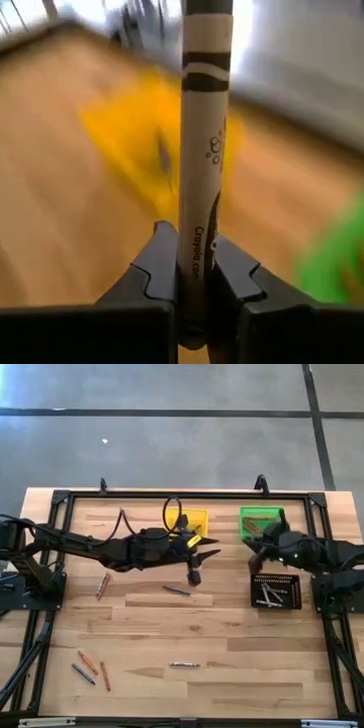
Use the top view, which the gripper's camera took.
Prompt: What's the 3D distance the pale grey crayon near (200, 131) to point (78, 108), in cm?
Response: 43.2cm

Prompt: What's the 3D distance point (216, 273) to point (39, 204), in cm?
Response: 31.8cm

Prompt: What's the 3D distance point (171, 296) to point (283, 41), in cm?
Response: 57.1cm

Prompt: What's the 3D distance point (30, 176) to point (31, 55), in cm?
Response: 32.3cm

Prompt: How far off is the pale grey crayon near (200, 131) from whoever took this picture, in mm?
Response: 63mm

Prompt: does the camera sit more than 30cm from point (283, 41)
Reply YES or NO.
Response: YES

